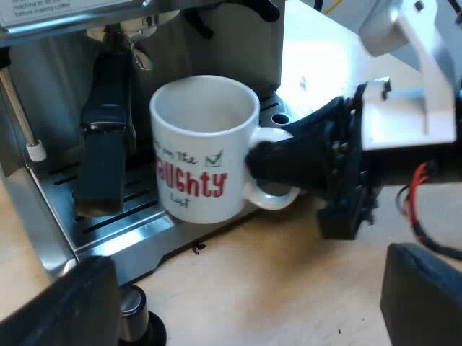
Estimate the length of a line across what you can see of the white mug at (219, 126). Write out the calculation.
Real size ≈ 11.4 cm
Opposite edges: (212, 76), (232, 216)
Apparent size = √((232 − 212)² + (216 − 76)²) = 141 px
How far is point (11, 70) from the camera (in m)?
0.321
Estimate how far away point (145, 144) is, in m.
0.426
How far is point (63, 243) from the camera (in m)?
0.338
